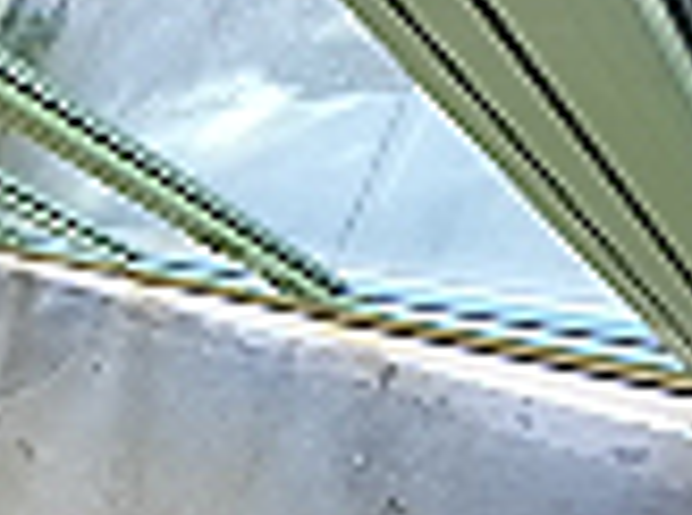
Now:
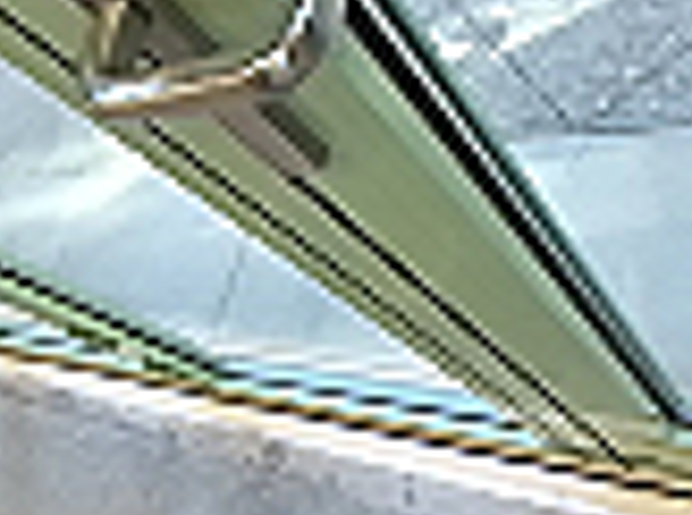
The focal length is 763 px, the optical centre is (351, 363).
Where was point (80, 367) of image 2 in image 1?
[206, 290]
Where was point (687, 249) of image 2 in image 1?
out of view
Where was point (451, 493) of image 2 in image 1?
[569, 417]
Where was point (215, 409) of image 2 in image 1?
[339, 333]
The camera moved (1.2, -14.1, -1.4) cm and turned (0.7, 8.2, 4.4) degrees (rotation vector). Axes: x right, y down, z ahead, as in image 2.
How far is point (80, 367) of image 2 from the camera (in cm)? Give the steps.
Same point in image 1: (206, 290)
Lens distortion: small
Without the rotation = (206, 290) rotated by (-0.7, -8.2, -4.4) degrees = (84, 313)
Shift in y = 313 - 367 = -54 px
Pixels from centre = 313 - 363 = -50 px
Depth = (focal length * move down - pixels from centre * move ahead) / shift = (763 * (-14.1) - (-50) * (-1.4)) / (-54) = (-10758.3 - 70) / (-54) = -10828.3 / (-54) = 200.5 cm
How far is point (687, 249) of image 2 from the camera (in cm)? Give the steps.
Same point in image 1: out of view, so can't triangulate
Depth ≈ 122.4 cm
